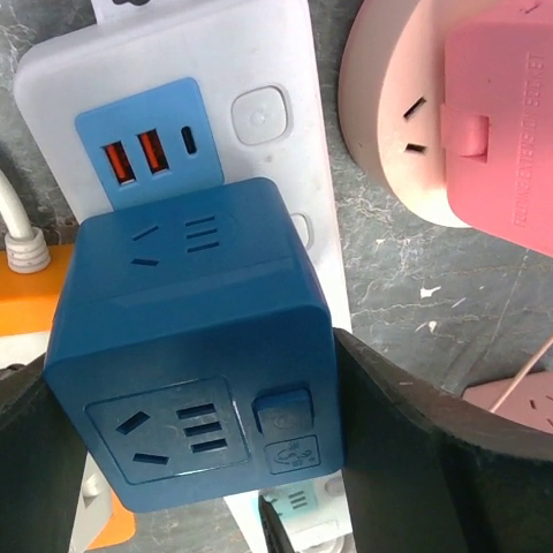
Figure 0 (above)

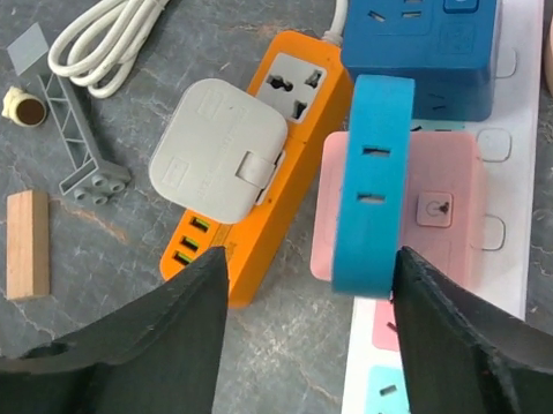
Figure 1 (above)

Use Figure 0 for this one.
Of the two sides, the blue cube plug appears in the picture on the left.
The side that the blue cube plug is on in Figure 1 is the right.
